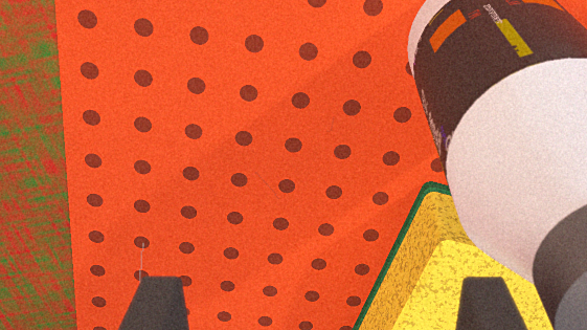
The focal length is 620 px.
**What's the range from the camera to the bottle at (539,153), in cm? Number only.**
11.7

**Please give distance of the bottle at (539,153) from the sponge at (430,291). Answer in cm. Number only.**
10.6

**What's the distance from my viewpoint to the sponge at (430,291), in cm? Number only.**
21.2

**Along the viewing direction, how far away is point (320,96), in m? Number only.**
0.217

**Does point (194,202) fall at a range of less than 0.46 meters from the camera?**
Yes.

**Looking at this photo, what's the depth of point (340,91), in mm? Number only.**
216

